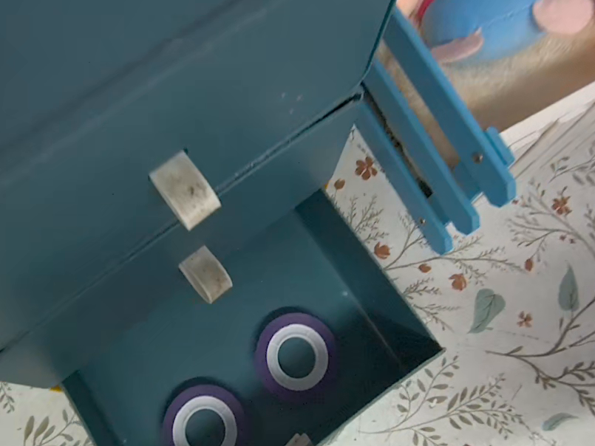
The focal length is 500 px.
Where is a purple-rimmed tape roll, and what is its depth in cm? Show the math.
Position in the image: (297, 324)
Edges: (256, 357), (335, 357)
Span in pixels = 335 − 256 = 79 px
Actual span ≈ 5.2 cm
Distance = focal length × actual span ÷ span in pixels = 500 × 5.2 ÷ 79 = 32.9 cm
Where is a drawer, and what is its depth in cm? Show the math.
Position in the image: (287, 176)
Edges: (10, 380), (351, 127)
Span in pixels = √((351 − 10)² + (380 − 127)²) = 425 px
Actual span ≈ 18.3 cm
Distance = focal length × actual span ÷ span in pixels = 500 × 18.3 ÷ 425 = 21.5 cm
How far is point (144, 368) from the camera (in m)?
0.321
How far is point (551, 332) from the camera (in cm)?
33.3
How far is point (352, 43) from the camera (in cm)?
16.8
